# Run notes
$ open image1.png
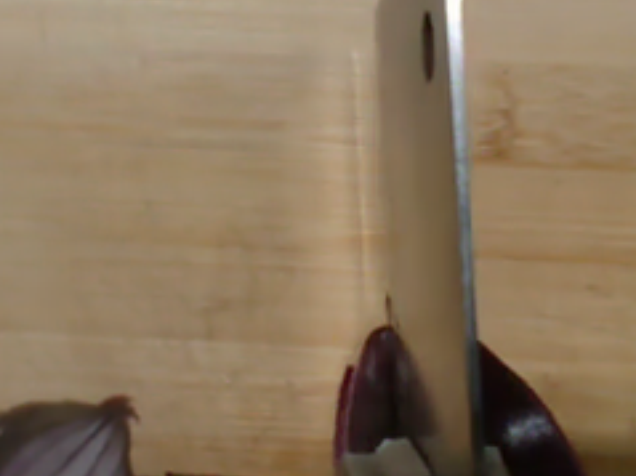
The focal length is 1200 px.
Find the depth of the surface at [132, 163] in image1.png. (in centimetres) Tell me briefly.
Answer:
Close to 24.9 cm.
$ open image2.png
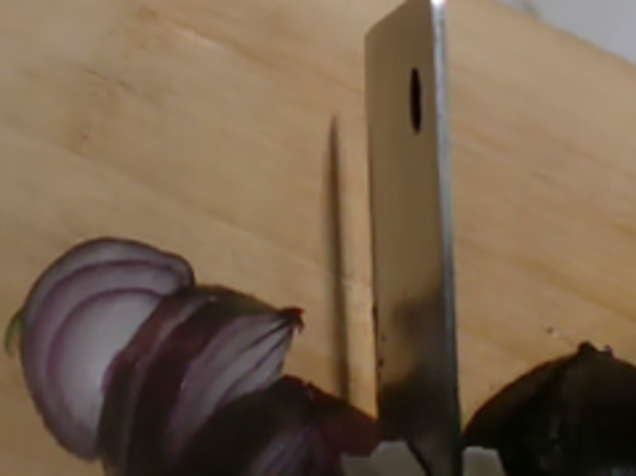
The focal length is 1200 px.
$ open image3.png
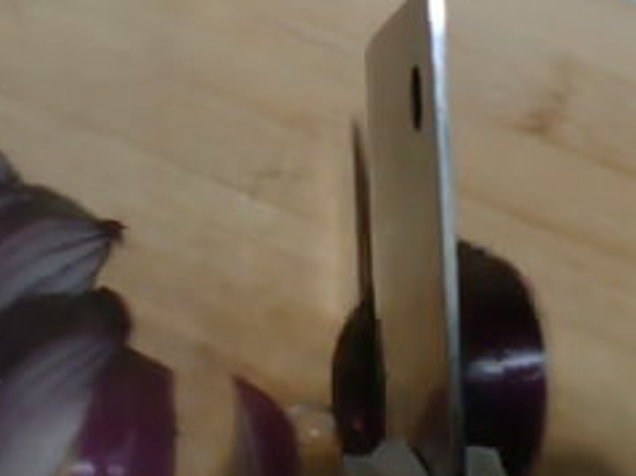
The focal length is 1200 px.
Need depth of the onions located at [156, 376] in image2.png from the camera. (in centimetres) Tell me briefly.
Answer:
26.2 cm from the camera.
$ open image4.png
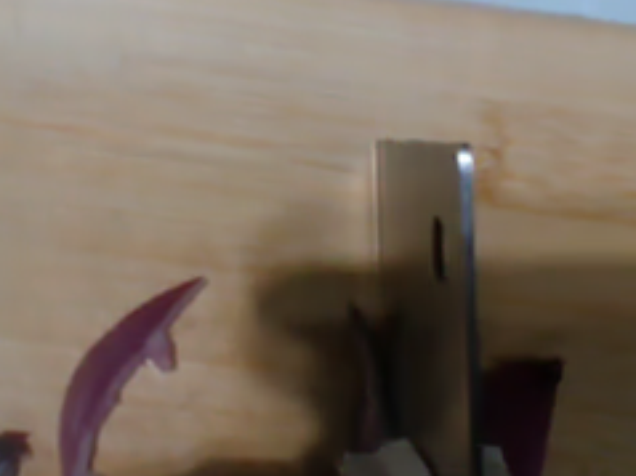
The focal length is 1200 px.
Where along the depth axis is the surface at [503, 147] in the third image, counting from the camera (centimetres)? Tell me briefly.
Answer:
Depth: 29.8 cm.
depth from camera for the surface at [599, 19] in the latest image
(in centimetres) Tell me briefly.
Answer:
Looks like 26.2 cm.
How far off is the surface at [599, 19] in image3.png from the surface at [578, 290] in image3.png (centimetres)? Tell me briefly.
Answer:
Just about 6.6 cm.
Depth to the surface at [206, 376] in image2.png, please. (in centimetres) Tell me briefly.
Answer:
Looks like 26.8 cm.
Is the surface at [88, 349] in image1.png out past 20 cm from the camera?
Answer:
yes
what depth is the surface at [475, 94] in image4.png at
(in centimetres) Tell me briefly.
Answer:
Close to 24.1 cm.
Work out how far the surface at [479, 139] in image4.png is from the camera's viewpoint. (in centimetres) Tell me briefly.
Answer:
About 24.3 cm from the camera.
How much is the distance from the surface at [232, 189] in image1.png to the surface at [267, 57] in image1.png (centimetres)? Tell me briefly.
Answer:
My estimate is 2.9 cm.
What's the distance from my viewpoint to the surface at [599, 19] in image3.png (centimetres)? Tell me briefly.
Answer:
Around 29.8 cm.
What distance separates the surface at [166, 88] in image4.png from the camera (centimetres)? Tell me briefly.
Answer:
23.4 cm from the camera.
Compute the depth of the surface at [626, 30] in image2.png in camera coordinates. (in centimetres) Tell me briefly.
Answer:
Around 32.9 cm.
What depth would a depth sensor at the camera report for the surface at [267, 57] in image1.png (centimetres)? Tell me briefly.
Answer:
It's about 25.0 cm away.
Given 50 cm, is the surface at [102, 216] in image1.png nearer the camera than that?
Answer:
yes
